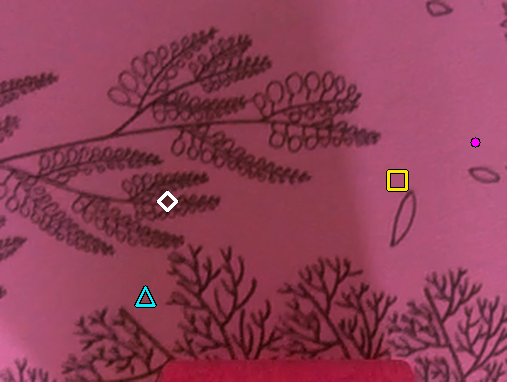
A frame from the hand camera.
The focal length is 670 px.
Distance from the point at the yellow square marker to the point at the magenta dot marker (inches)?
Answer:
Just about 0.4 inches.
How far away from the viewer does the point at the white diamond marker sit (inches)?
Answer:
Maybe 3.5 inches.
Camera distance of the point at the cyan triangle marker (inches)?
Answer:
The depth is 3.5 inches.
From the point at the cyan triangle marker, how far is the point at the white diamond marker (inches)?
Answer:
~0.5 inches
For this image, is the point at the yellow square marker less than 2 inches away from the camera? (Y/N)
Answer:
N
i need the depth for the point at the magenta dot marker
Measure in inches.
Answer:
3.3 inches or so.
